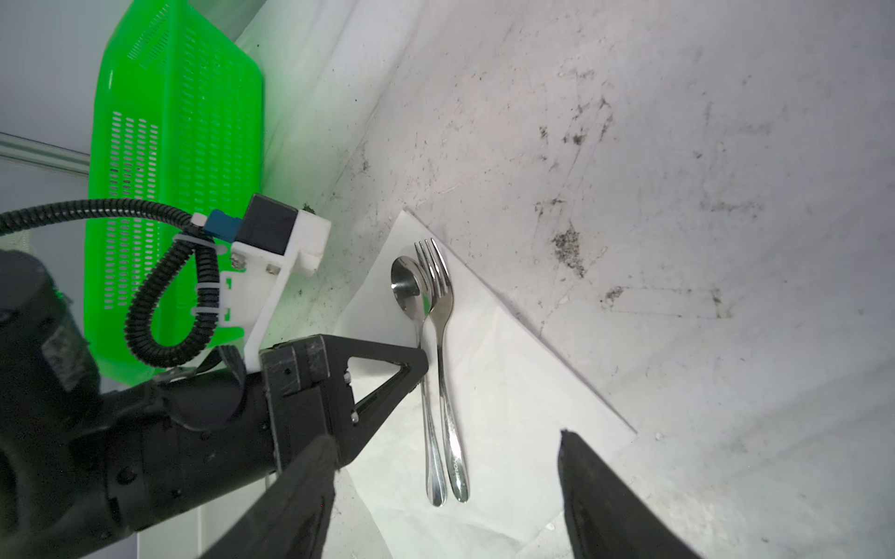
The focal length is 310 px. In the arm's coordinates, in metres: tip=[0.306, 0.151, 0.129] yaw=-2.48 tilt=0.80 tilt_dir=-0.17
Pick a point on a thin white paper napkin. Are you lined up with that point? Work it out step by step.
Thin white paper napkin: at (520, 398)
Going straight down, the gripper lands at: (546, 376)
Offset right in the picture ≈ -0.017 m
Offset up in the picture ≈ -0.015 m
Picture right, in the arm's axes = (cos(yaw), sin(yaw)) = (cos(-2.48), sin(-2.48)) = (-0.789, -0.614)
Picture up, in the arm's axes = (-sin(yaw), cos(yaw)) = (0.614, -0.789)
Move = offset right × picture right + offset up × picture up = -0.017 × (-0.789, -0.614) + (-0.015) × (0.614, -0.789) = (0.004, 0.022) m
Goal = tip + move = (0.306, 0.151) + (0.004, 0.022) = (0.310, 0.173) m
Length of the move = √(0.004² + 0.022²) = 0.022 m
Lined up (within 0.02 m)? 0.022 ≥ 0.02, so no
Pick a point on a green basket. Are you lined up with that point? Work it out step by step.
Green basket: at (175, 150)
Going straight down, the gripper lands at: (546, 376)
Offset right in the picture ≈ -0.277 m
Offset up in the picture ≈ 0.164 m
Picture right, in the arm's axes = (cos(yaw), sin(yaw)) = (cos(-2.48), sin(-2.48)) = (-0.789, -0.614)
Picture up, in the arm's axes = (-sin(yaw), cos(yaw)) = (0.614, -0.789)
Move = offset right × picture right + offset up × picture up = -0.277 × (-0.789, -0.614) + 0.164 × (0.614, -0.789) = (0.319, 0.041) m
Goal = tip + move = (0.306, 0.151) + (0.319, 0.041) = (0.625, 0.192) m
Length of the move = √(0.319² + 0.041²) = 0.322 m
Lined up (within 0.02 m)? 0.322 ≥ 0.02, so no
